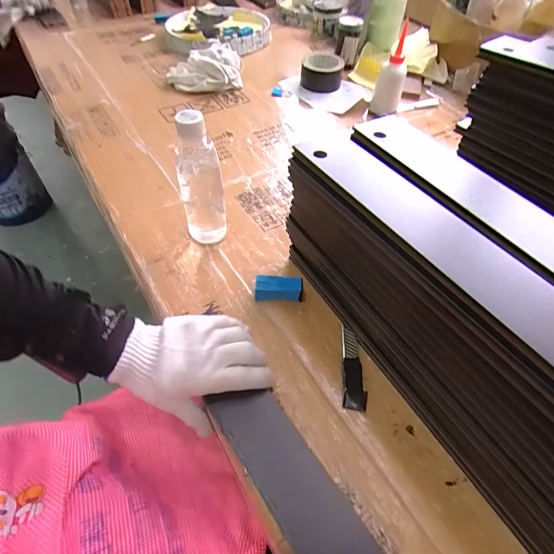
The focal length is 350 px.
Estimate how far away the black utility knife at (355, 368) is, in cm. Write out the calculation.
Edge pixels: (352, 332), (354, 411)
Real size across the view ≈ 9.3 cm
Apparent size = √((354 − 352)² + (411 − 332)²) = 79 px
Depth = focal length × real size ÷ apparent size = 350 × 9.3 ÷ 79 = 41.2 cm
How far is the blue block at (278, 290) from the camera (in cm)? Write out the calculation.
Edge pixels: (254, 288), (302, 288)
Real size across the view ≈ 6.5 cm
Apparent size = 302 − 254 = 48 px
Depth = focal length × real size ÷ apparent size = 350 × 6.5 ÷ 48 = 47.4 cm
